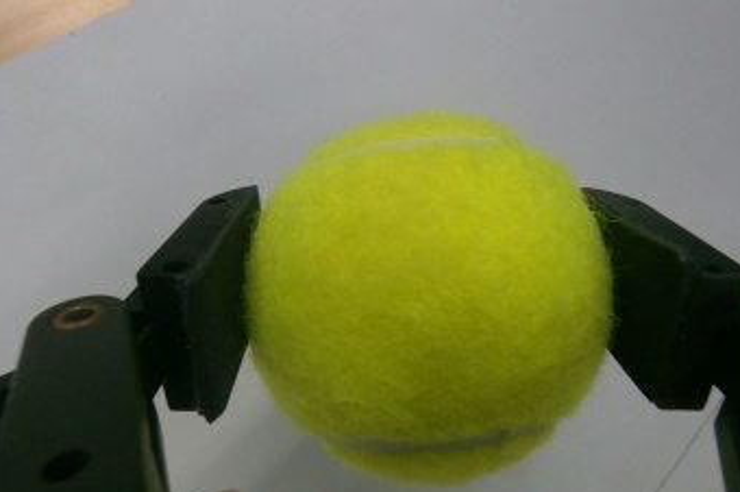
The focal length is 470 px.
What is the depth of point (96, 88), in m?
0.200
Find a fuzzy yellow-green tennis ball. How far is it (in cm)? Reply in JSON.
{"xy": [429, 279], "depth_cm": 7.5}
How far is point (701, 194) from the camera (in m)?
0.215
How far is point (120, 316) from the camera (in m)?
0.074
